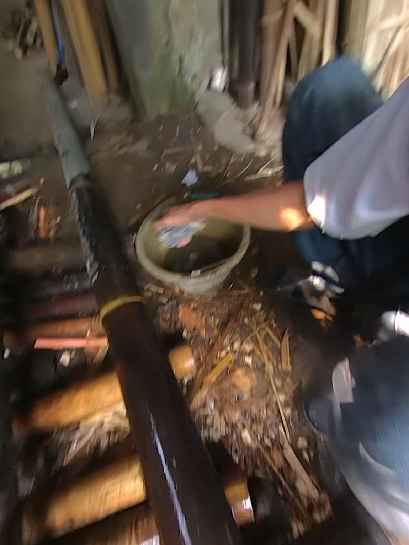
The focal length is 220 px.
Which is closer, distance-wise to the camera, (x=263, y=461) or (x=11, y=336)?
(x=263, y=461)

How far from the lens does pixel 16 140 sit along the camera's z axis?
1594mm

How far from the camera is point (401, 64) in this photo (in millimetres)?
827

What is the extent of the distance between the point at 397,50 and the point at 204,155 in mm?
778

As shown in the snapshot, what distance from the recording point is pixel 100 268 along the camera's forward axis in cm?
50.8

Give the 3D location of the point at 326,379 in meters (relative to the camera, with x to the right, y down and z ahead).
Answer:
(0.267, 0.234, 0.481)

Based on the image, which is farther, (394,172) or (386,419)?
(394,172)

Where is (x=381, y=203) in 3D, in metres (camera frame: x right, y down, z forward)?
(0.206, -0.080, 0.256)

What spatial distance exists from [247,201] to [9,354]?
725 millimetres

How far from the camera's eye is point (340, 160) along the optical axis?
0.284 metres

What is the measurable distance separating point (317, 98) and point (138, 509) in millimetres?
703

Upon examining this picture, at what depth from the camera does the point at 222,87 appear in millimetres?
1144

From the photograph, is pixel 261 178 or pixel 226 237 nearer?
pixel 226 237

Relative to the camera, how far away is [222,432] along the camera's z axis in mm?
486

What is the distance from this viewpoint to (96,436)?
19.01 inches

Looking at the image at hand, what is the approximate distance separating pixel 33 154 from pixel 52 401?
1.643m

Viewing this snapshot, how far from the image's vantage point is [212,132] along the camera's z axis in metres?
1.078

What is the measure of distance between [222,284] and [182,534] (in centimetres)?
50.3

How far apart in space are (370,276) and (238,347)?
1.118 ft

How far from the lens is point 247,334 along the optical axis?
603 millimetres

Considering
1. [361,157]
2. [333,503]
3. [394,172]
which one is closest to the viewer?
[394,172]

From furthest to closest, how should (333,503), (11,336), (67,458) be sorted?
(11,336), (67,458), (333,503)

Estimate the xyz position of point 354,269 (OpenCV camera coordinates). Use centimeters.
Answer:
(31.1, -0.6, 45.6)
